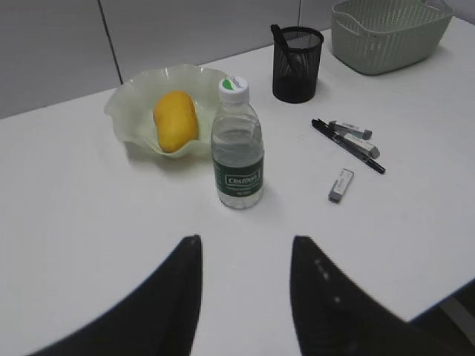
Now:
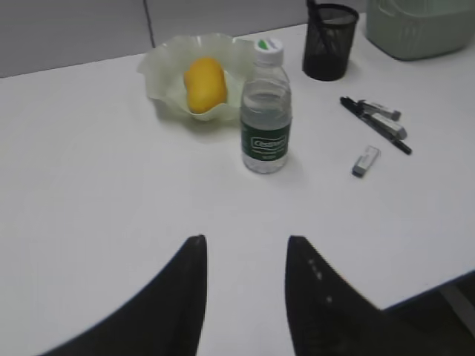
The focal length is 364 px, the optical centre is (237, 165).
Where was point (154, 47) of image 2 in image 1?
[121, 82]
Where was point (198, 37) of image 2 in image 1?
[166, 70]
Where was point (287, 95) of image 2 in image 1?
[257, 129]
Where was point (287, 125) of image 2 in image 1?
[260, 160]
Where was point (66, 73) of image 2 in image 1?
[31, 117]
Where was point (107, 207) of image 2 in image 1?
[81, 261]
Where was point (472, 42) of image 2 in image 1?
[435, 51]
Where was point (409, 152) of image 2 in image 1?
[382, 171]
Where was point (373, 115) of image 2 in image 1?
[345, 136]
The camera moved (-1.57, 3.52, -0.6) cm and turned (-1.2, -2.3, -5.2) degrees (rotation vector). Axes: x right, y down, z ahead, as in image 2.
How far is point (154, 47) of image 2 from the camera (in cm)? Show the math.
In image 1: (121, 82)
Lens distortion: small
Without the rotation = (121, 82) rotated by (1.2, 2.3, 5.2) degrees = (145, 65)
Shift in y = 65 - 47 = 18 px
Pixels from centre = 65 - 165 = -100 px
Depth = (focal length · move down - pixels from centre · move ahead) / shift = (364 · 3.52 - (-100) · (-0.6)) / 18 = (1281.28 - 60) / 18 = 1221.28 / 18 = 67.8 cm
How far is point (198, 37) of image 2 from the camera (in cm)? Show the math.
In image 1: (166, 70)
Lens distortion: small
Without the rotation = (166, 70) rotated by (1.2, 2.3, 5.2) degrees = (190, 57)
Shift in y = 57 - 37 = 20 px
Pixels from centre = 57 - 165 = -108 px
Depth = (focal length · move down - pixels from centre · move ahead) / shift = (364 · 3.52 - (-108) · (-0.6)) / 20 = (1281.28 - 64.8) / 20 = 1216.48 / 20 = 60.8 cm
